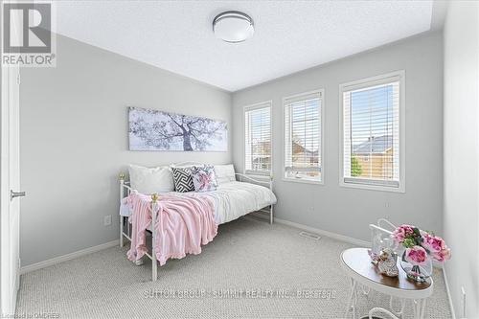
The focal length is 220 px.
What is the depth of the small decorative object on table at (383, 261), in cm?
127.5
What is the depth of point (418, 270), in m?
1.200
